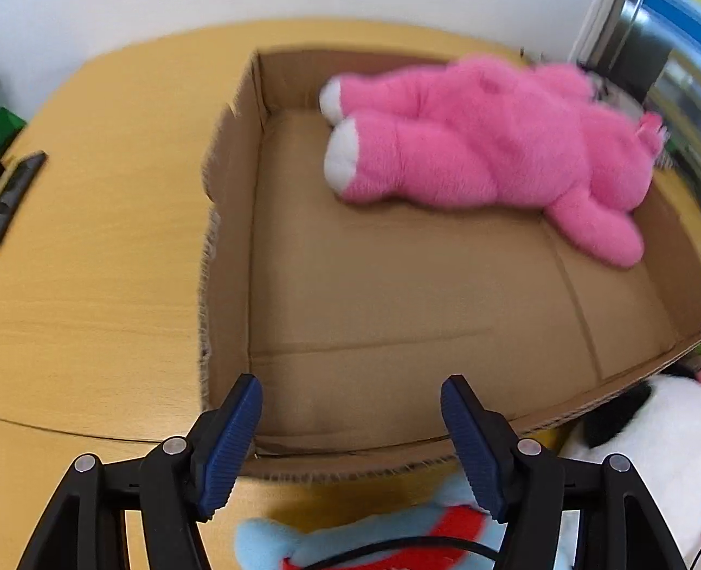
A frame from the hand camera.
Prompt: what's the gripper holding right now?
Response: nothing, it's open and empty

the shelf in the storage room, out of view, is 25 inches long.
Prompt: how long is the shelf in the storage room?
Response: the shelf in the storage room is 25 inches long.

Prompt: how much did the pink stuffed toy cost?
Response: i can't tell its price from a photo.

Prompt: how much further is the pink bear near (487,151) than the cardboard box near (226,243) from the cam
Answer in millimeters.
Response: 53

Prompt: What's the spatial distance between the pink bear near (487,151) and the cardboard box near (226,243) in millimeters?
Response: 211

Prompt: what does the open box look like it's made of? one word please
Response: cardboard

